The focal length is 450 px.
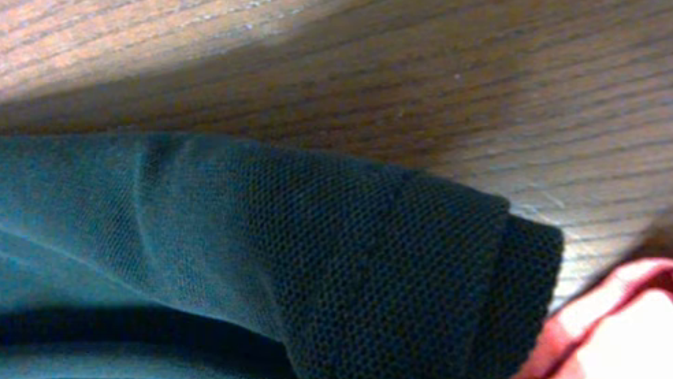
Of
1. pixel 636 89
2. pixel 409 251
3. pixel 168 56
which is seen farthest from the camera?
pixel 168 56

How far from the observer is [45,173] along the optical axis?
0.401ft

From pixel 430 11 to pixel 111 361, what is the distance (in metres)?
0.14

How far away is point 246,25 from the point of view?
111mm

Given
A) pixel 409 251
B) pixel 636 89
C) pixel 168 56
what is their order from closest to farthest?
1. pixel 409 251
2. pixel 636 89
3. pixel 168 56

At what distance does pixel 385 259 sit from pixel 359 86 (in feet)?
0.18

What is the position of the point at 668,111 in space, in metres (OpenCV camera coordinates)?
(0.071, -0.017, 0.091)

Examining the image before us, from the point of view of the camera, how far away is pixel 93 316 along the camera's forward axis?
15.3 cm

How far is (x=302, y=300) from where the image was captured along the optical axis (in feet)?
0.23

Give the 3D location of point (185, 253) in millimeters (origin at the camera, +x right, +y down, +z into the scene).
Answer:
(-34, 14, 100)

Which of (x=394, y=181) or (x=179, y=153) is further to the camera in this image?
(x=179, y=153)

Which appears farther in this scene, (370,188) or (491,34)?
(491,34)

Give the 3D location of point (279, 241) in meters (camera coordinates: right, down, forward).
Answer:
(-0.010, 0.009, 0.077)

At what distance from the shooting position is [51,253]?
0.473ft

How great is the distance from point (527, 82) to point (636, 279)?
0.179ft

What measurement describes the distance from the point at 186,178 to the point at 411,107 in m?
0.05

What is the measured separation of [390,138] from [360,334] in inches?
2.27

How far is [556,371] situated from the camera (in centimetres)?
11.9

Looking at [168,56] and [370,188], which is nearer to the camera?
[370,188]

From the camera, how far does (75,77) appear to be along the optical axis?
131 millimetres

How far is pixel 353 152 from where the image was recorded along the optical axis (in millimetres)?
115

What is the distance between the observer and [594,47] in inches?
3.57

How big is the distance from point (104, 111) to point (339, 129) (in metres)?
0.07
